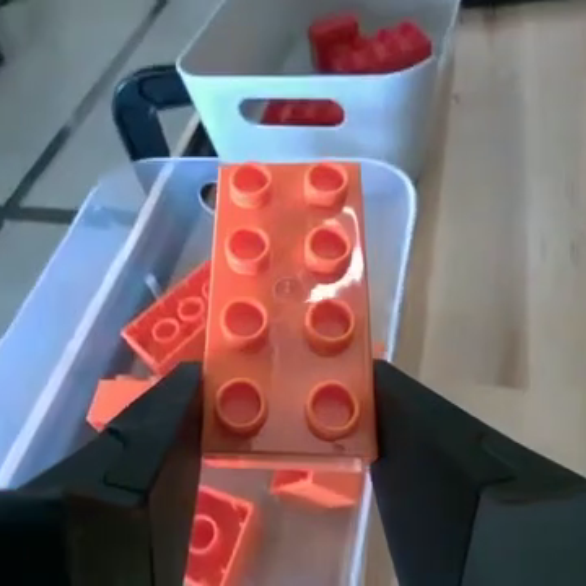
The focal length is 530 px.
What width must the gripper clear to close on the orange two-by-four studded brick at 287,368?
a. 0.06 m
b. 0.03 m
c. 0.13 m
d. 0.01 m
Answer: b
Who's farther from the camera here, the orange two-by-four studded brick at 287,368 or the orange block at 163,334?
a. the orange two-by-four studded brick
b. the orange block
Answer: b
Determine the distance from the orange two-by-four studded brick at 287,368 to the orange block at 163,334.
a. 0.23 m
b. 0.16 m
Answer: b
